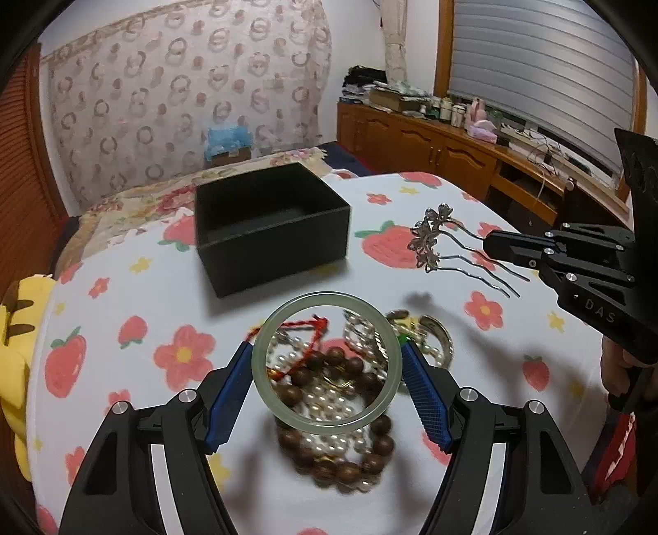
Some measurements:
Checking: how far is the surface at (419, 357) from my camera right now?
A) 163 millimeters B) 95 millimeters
B

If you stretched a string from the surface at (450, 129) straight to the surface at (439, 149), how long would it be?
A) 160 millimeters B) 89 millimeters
A

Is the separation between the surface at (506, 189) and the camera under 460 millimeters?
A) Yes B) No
B

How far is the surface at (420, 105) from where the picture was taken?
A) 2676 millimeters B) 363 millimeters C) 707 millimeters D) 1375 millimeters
D

